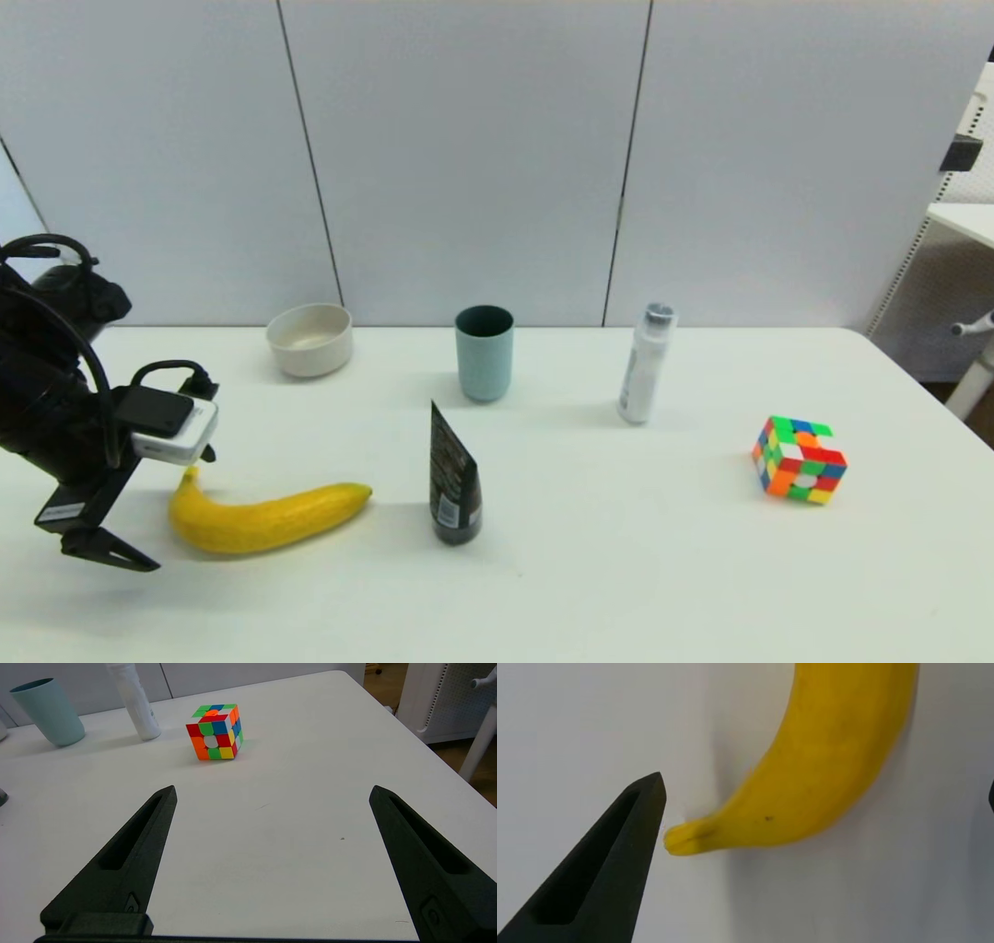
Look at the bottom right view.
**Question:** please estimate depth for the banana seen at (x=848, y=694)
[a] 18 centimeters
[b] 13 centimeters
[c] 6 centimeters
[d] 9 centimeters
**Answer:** [b] 13 centimeters

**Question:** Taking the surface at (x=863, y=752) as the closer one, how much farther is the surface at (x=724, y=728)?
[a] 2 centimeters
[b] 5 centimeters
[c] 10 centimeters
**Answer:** [b] 5 centimeters

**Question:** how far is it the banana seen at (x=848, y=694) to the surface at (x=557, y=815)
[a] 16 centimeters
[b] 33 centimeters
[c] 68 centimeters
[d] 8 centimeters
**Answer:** [a] 16 centimeters

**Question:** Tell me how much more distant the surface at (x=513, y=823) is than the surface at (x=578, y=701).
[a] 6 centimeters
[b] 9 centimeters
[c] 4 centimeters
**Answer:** [c] 4 centimeters

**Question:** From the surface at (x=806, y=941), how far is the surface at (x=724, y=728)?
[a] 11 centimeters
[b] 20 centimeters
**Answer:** [a] 11 centimeters

